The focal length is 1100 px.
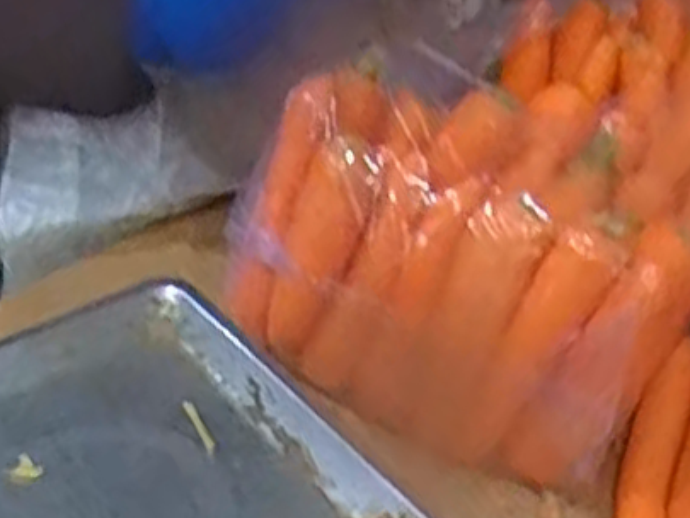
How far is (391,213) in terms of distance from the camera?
1.896 feet

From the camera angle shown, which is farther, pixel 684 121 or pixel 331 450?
pixel 684 121

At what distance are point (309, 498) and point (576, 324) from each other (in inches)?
6.04

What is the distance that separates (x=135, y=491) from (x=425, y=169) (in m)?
0.221

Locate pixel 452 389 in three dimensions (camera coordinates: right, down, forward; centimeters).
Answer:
(6.0, 7.2, 60.8)

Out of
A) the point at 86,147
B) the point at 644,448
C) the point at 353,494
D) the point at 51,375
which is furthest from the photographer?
the point at 86,147

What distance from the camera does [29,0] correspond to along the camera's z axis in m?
0.765

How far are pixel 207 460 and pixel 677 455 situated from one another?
26.5cm

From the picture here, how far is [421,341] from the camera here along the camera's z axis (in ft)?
2.000

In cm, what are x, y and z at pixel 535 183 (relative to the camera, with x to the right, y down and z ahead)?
(10.2, -4.0, 58.8)

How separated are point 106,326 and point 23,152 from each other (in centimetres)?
25.5

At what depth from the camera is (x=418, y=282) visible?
59.0 centimetres

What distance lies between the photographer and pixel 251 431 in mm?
523

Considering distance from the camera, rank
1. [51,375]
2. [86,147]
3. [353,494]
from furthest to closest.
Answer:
[86,147] → [51,375] → [353,494]

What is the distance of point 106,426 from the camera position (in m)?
0.525

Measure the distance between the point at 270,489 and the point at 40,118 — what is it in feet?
1.244

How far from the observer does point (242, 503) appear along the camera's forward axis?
493 mm

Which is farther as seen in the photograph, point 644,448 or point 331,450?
point 644,448

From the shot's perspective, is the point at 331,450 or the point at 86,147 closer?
the point at 331,450

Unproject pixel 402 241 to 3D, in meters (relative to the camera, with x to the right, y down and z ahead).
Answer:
(0.031, -0.009, 0.584)

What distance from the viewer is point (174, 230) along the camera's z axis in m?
0.794

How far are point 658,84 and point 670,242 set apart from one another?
16.8cm

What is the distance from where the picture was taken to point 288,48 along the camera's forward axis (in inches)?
29.94
